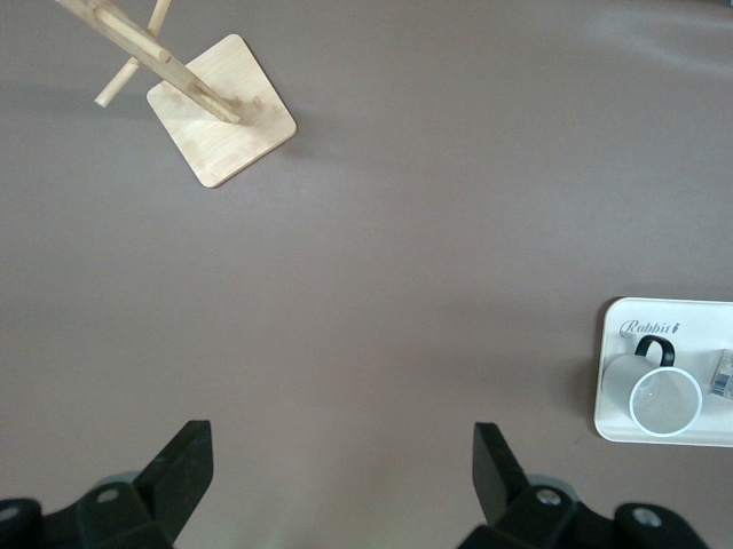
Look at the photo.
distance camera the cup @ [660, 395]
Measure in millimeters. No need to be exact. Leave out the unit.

657

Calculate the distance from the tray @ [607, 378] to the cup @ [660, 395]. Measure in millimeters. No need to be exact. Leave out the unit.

86

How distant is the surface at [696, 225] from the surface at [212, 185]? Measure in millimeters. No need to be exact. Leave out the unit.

708

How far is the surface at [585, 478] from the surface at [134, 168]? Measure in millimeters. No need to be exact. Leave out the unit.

829

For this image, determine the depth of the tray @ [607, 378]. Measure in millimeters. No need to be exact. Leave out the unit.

653

